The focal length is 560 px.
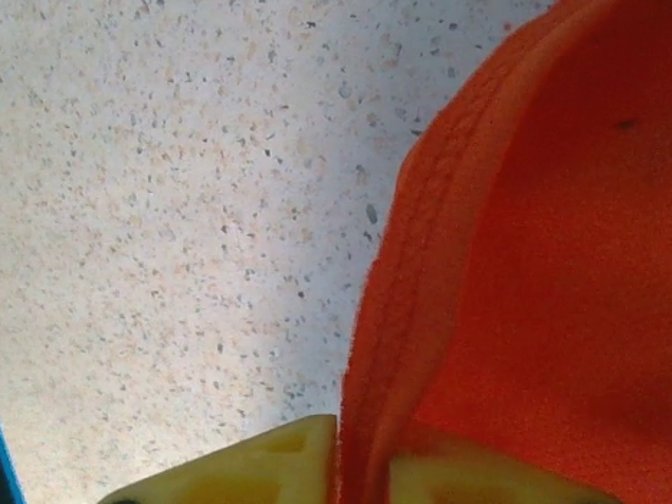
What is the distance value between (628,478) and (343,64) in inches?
4.56

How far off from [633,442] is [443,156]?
2.90 inches

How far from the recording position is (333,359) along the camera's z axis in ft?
0.58

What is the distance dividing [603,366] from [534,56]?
6.4cm

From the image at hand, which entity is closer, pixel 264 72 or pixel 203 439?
pixel 264 72

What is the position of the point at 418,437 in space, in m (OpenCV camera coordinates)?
(0.012, 0.027, 0.081)

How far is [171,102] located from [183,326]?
0.09m

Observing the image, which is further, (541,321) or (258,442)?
(541,321)

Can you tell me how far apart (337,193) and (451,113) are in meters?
0.08

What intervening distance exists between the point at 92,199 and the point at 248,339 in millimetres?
104

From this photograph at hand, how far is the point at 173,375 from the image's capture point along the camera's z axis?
244 millimetres

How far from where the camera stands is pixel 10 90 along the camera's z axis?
0.892ft

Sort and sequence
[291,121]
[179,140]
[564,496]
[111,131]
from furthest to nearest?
1. [111,131]
2. [179,140]
3. [291,121]
4. [564,496]

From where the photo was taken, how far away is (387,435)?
0.254ft

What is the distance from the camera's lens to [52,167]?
26.6cm

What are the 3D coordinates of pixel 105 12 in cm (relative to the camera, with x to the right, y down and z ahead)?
(-8.5, -8.9, 20.6)

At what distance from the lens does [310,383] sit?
188 millimetres

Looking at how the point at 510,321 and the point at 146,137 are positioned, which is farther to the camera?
the point at 146,137

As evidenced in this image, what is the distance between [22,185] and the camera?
0.29 m

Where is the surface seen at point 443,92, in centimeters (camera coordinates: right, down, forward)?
(2.5, -3.7, 13.0)

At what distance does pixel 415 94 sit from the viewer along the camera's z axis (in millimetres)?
135

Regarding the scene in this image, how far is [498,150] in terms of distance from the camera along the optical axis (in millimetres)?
78

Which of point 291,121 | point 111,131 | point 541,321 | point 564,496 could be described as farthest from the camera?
point 111,131
